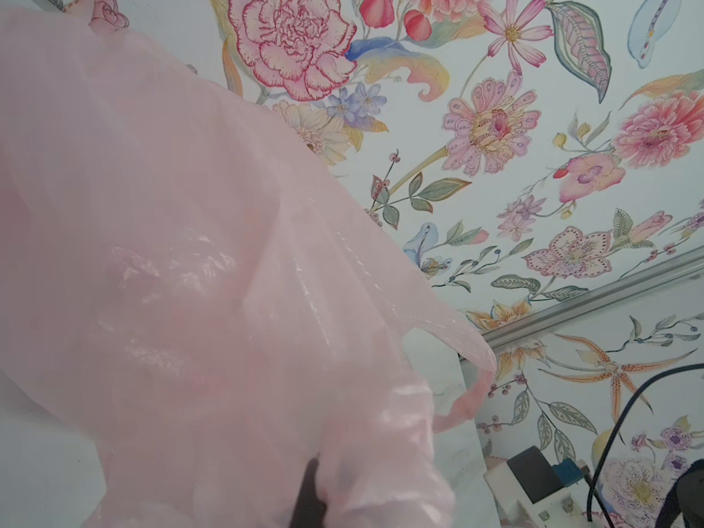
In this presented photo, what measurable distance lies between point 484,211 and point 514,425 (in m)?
0.456

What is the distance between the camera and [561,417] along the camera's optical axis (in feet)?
2.623

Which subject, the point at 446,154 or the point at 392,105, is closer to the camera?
the point at 392,105

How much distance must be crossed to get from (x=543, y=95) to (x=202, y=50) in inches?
17.93

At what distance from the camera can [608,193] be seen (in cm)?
67.1

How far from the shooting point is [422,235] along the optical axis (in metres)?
0.724

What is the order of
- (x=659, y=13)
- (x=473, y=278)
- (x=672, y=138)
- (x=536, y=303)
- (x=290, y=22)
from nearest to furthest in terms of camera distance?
(x=290, y=22)
(x=659, y=13)
(x=672, y=138)
(x=473, y=278)
(x=536, y=303)

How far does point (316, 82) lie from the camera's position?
1.642 feet

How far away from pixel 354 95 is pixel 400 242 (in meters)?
0.294

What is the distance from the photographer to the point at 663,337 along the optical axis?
76.1cm

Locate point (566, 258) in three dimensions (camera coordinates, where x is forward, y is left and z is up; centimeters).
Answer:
(78.1, -42.2, 1.1)

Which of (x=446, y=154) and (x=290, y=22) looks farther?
(x=446, y=154)

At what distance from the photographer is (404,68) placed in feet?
1.644

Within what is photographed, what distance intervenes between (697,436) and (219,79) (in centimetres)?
91.1

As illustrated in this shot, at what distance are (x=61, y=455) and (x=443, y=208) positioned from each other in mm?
603

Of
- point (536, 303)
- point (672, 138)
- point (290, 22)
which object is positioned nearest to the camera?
point (290, 22)

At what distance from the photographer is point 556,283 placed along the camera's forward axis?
83.4 centimetres

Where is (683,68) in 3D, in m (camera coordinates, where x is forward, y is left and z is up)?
(0.528, -0.433, 0.240)

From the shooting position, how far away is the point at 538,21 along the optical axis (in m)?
0.475

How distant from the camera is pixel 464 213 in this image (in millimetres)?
691

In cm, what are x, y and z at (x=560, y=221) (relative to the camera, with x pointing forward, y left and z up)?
(71.4, -37.5, 7.1)

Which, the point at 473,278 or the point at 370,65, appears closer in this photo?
the point at 370,65

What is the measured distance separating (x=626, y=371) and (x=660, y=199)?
0.310 meters
